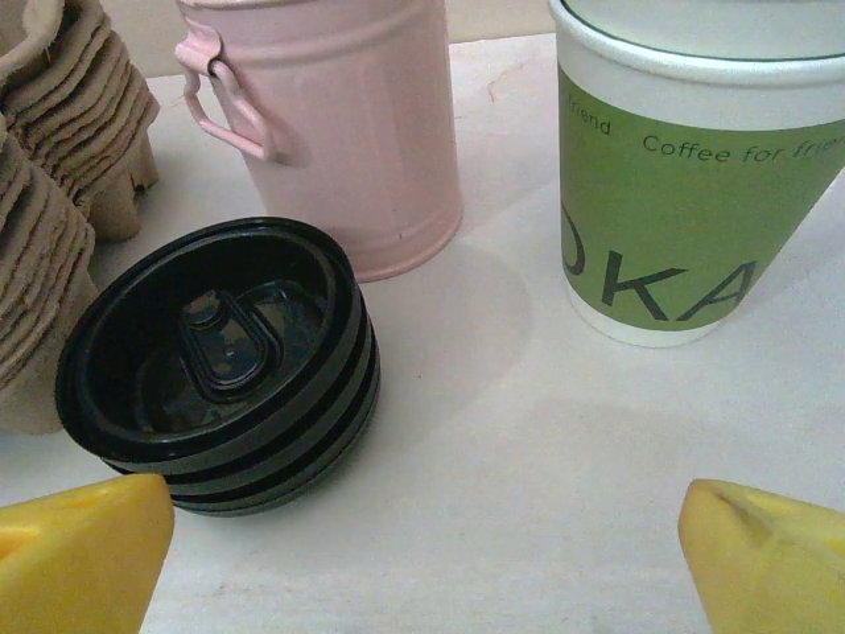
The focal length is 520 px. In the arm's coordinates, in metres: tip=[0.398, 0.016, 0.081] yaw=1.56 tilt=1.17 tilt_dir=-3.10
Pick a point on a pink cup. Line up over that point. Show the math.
Pink cup: pixel (343, 119)
Where the gripper would land: (453, 591)
Gap right in the image ≈ -0.026 m
Gap up in the image ≈ 0.124 m
Image right, in the arm's axes = (cos(yaw), sin(yaw)) = (cos(1.56), sin(1.56)) = (0.011, 1.000)
Image up, in the arm's axes = (-sin(yaw), cos(yaw)) = (-1.000, 0.011)
Move = gap right × image right + gap up × image up = -0.026 × (0.011, 1.000) + 0.124 × (-1.000, 0.011) = (-0.124, -0.025) m
Target = tip + move = (0.398, 0.016) + (-0.124, -0.025) = (0.274, -0.009) m
Length of the move = √((-0.124)² + (-0.025)²) = 0.126 m
Lined up already (within 0.02 m)? 0.126 ≥ 0.02, so no
